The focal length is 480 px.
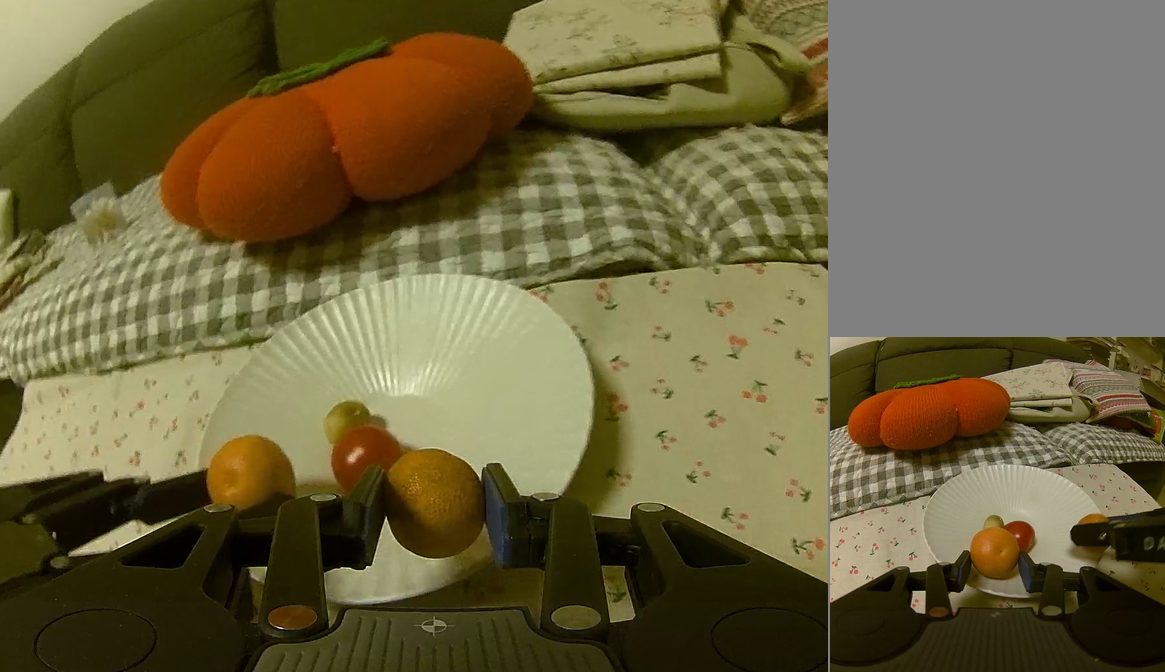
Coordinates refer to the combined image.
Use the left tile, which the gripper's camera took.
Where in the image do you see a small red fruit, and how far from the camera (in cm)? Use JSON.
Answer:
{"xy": [364, 452], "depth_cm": 22.8}

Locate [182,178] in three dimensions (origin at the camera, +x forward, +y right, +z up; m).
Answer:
(0.376, -0.205, 0.140)

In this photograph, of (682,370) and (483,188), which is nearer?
(682,370)

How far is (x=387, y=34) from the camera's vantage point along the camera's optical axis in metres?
0.699

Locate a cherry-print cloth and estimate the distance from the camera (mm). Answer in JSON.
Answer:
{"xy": [758, 379], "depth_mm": 220}

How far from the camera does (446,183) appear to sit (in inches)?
15.20

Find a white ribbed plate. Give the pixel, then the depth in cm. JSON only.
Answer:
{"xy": [434, 340], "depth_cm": 29.6}

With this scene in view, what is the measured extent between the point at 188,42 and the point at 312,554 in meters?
1.033

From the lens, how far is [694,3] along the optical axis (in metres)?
0.338

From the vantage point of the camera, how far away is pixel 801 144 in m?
0.309

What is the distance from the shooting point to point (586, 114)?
42.8 centimetres

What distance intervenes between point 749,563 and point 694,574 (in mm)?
11

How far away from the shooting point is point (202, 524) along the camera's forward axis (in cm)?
8.2

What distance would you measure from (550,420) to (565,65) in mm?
398

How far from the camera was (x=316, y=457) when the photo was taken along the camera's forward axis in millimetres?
266

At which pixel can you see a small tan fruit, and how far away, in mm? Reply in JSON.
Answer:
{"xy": [347, 417], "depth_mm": 261}

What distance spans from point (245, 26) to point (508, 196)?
0.733 meters

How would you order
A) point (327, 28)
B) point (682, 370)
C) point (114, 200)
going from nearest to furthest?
point (682, 370) → point (114, 200) → point (327, 28)

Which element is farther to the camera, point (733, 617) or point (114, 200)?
point (114, 200)

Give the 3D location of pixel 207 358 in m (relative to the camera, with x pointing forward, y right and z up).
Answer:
(0.388, -0.176, -0.017)

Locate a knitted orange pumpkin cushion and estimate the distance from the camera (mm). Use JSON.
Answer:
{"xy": [343, 139], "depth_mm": 325}

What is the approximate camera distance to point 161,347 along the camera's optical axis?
1.320ft
